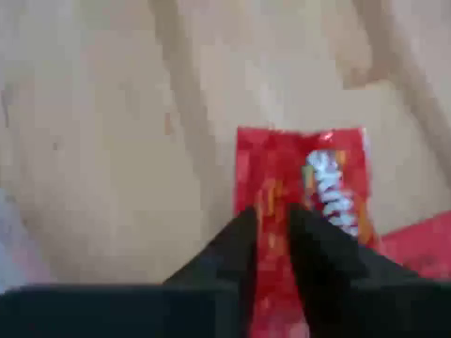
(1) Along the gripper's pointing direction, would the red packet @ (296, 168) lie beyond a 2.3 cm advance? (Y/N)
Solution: Y
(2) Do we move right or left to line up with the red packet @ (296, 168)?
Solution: right
